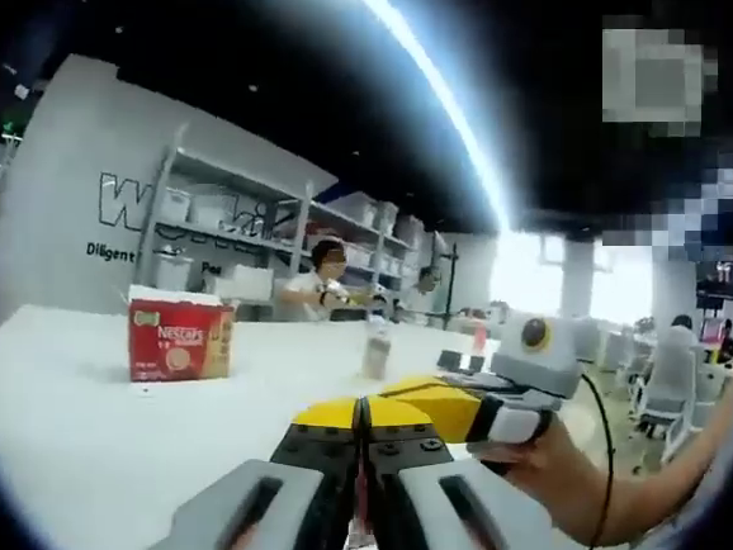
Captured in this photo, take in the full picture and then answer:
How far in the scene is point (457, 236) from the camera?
5.221m

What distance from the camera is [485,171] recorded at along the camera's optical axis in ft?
9.113

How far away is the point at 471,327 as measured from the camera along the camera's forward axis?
3194 millimetres

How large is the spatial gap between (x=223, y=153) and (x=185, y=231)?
36.81 inches

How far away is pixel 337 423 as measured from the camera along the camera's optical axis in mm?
79

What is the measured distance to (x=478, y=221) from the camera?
15.912ft

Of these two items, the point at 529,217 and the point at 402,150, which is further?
the point at 529,217

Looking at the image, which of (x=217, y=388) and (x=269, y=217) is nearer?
(x=217, y=388)

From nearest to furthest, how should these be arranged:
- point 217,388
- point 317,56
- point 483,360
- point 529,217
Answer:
point 217,388
point 483,360
point 317,56
point 529,217

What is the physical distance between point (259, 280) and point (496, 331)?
2.744 meters

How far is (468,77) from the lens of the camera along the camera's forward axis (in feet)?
5.281

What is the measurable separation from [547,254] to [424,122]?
3419mm

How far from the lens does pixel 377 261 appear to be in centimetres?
383.0

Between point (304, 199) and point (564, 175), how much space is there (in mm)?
3212

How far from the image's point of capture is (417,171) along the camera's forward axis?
352.2 cm

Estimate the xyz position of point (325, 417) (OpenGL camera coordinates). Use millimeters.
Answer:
(-14, -49, -83)

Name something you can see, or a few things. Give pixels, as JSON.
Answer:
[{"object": "thin red pouch", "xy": [359, 525]}]

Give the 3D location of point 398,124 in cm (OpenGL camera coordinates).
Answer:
(33.7, 159.4, -251.5)
